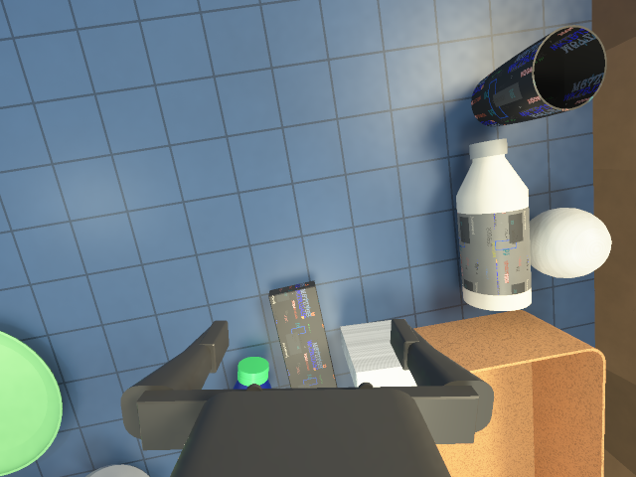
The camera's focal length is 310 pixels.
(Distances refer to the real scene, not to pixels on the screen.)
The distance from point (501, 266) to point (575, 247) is 0.06 m.
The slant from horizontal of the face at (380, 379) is 0 deg.
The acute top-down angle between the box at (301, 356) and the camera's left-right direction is 78 deg.
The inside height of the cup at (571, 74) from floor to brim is 0.08 m.
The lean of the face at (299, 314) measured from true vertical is 90 deg.
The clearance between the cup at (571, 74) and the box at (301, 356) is 0.23 m.
